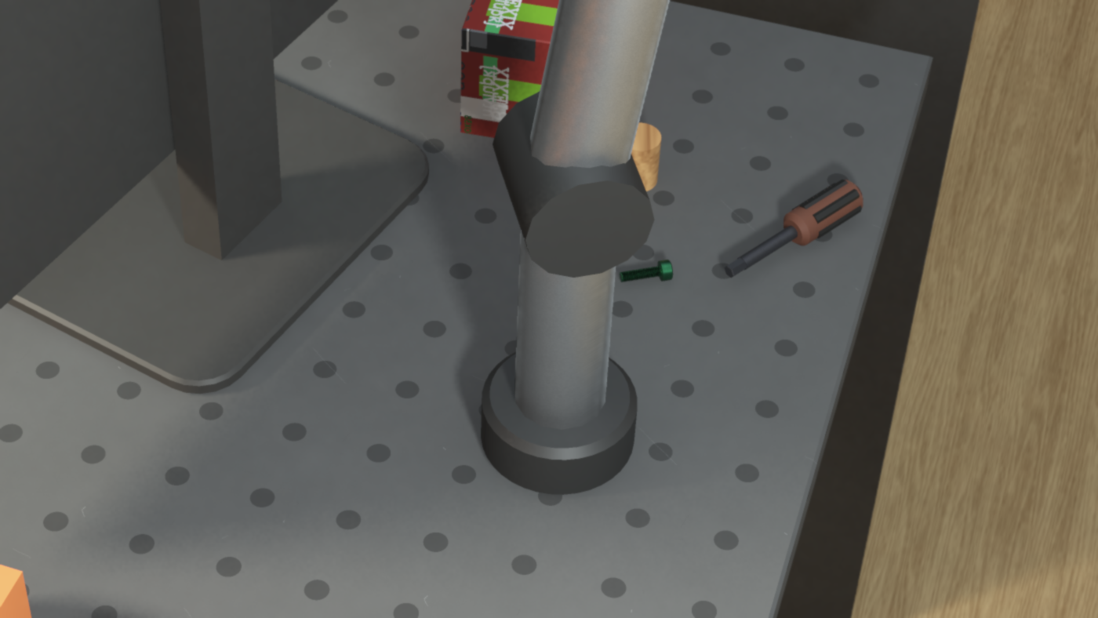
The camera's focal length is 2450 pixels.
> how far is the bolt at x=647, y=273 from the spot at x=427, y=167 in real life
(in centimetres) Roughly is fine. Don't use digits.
Fourteen centimetres.
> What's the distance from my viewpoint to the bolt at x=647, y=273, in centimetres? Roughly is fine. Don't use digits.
One hundred thirty-three centimetres.
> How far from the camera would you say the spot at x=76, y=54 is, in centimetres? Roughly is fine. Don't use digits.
One hundred seventeen centimetres.
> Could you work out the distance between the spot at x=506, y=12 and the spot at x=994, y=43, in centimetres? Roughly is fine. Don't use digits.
One hundred sixty-seven centimetres.
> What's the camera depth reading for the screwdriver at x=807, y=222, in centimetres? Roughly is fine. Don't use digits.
One hundred thirty-five centimetres.
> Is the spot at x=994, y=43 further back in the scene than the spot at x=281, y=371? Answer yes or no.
Yes.
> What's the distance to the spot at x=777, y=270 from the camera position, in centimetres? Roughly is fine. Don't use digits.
One hundred thirty-five centimetres.
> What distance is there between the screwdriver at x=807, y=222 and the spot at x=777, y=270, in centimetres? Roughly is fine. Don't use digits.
Three centimetres.
